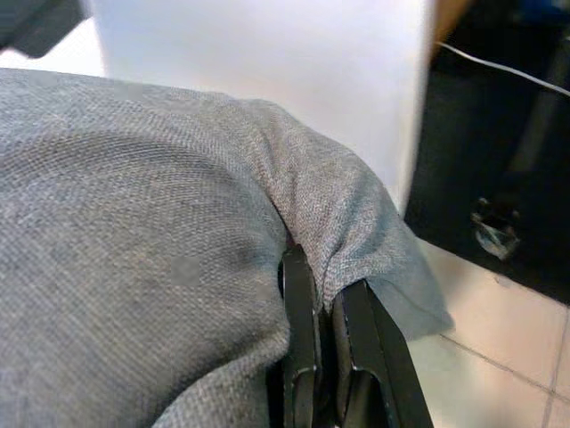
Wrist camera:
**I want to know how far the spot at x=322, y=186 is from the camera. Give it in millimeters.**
Roughly 110 millimetres.

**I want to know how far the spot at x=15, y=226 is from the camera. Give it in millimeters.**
Roughly 64 millimetres.

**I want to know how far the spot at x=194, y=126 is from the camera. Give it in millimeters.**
Roughly 105 millimetres.

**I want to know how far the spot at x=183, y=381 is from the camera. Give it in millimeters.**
Roughly 60 millimetres.

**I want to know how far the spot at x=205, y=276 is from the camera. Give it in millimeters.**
Roughly 69 millimetres.

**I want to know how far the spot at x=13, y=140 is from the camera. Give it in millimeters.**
Roughly 72 millimetres.

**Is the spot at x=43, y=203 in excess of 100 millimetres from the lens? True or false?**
false

